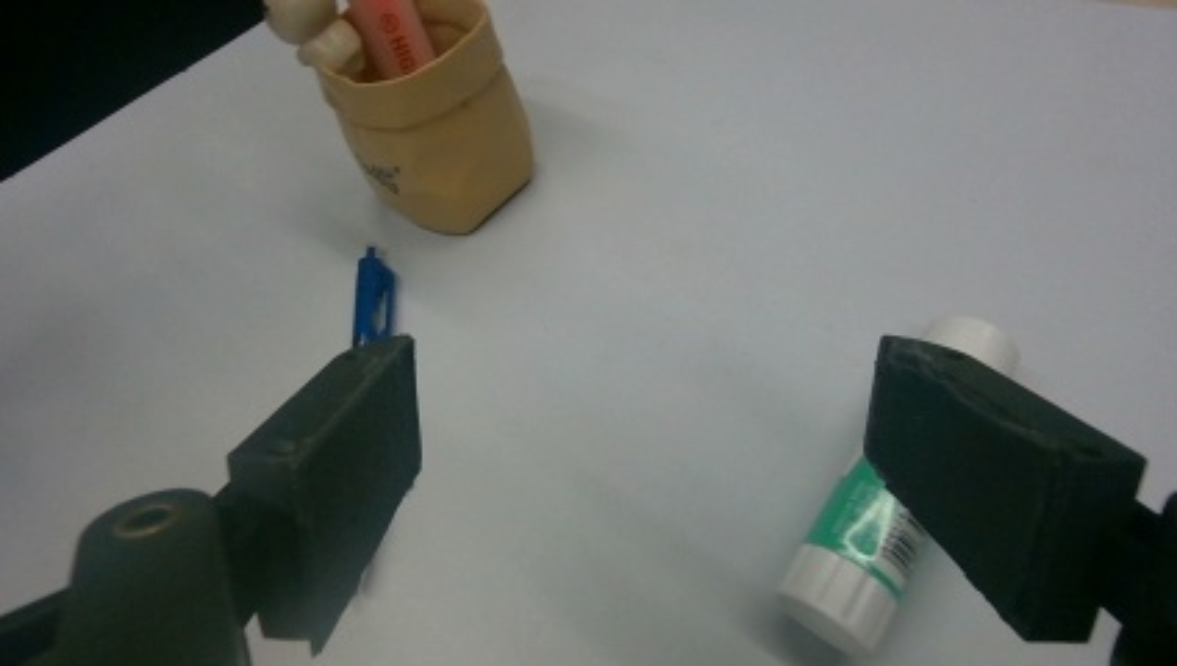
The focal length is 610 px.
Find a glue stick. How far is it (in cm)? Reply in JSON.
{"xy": [845, 584], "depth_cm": 13.6}
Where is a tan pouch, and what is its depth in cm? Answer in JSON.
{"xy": [434, 123], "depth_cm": 22.4}
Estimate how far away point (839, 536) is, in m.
0.142
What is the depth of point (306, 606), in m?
0.066
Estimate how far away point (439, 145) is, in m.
0.231
